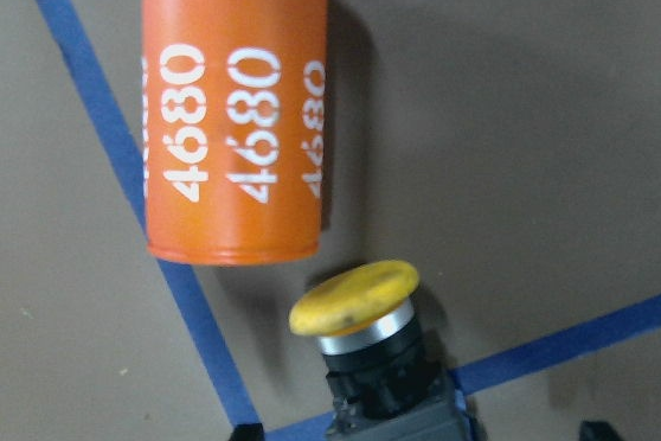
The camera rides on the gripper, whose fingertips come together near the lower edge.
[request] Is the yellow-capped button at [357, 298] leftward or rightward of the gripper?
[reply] left
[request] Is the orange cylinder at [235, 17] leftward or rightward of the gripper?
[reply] left
